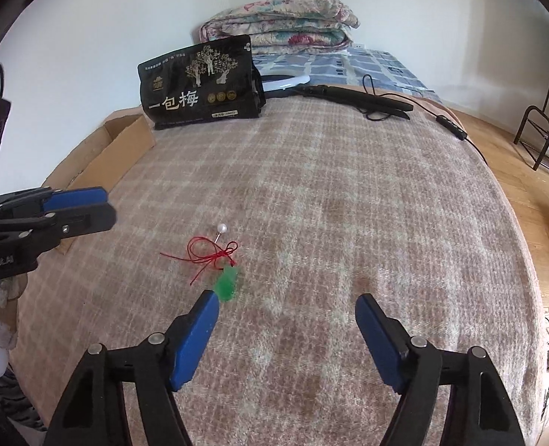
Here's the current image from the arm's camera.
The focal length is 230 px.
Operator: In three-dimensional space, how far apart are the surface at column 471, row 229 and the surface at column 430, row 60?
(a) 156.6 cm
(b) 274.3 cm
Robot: (a) 156.6 cm
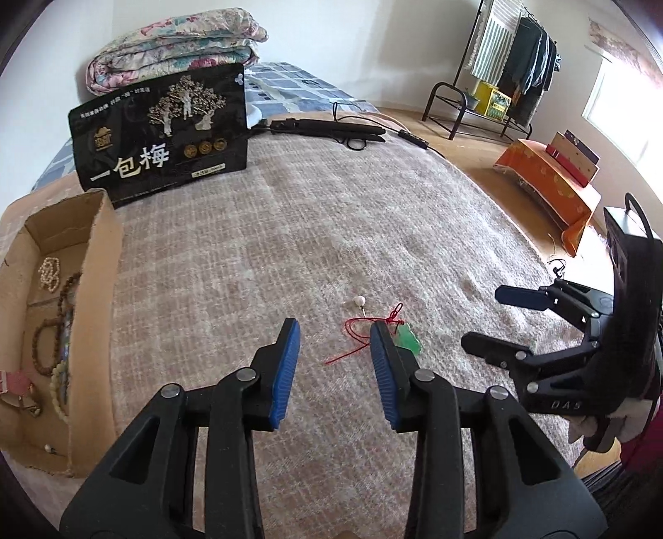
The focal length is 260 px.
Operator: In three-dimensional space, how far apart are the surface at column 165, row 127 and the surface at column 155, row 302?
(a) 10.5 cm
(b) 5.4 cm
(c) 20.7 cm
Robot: (c) 20.7 cm
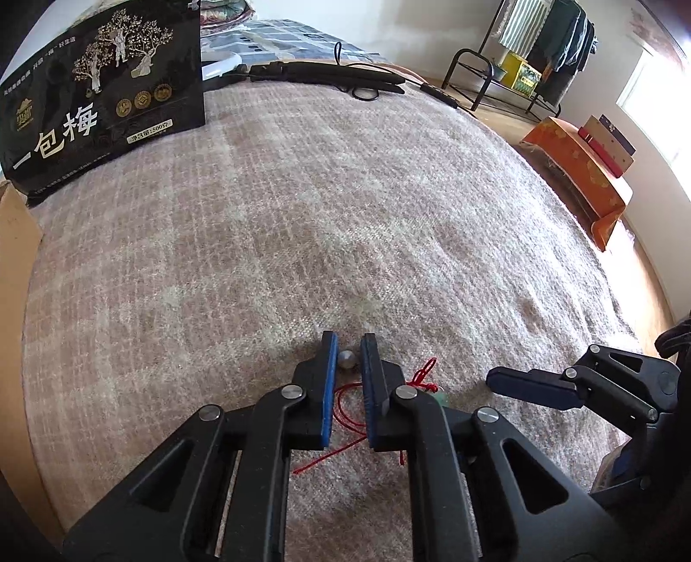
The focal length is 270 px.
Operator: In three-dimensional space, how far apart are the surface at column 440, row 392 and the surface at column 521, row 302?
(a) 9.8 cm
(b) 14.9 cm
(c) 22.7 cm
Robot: (a) 9.8 cm
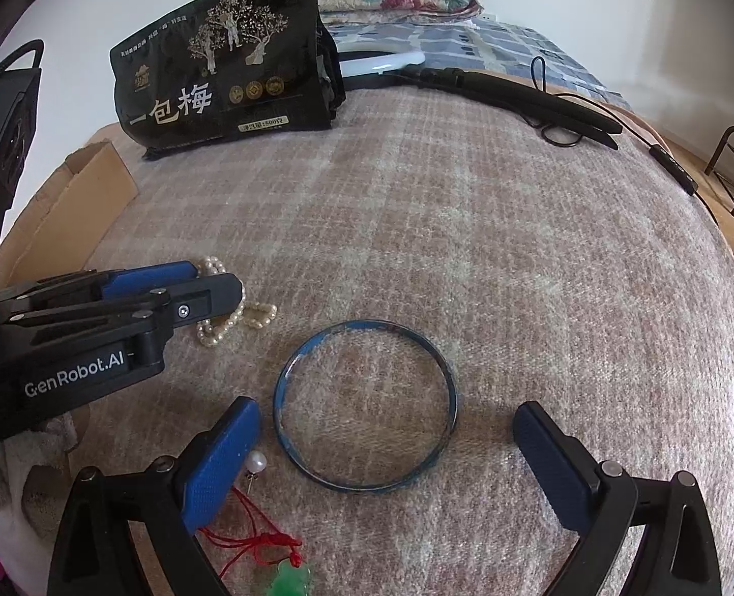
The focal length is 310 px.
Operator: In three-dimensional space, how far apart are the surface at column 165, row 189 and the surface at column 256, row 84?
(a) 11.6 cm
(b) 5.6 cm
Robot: (a) 11.6 cm
